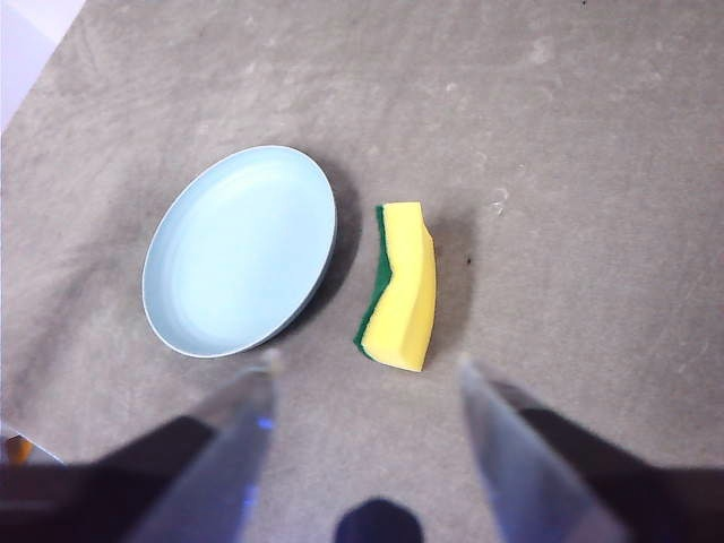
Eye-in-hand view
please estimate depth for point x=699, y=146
33.5 cm
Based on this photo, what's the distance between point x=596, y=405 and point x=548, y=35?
29.9 cm
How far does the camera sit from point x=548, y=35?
42.2 cm
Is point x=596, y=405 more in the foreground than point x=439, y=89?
yes
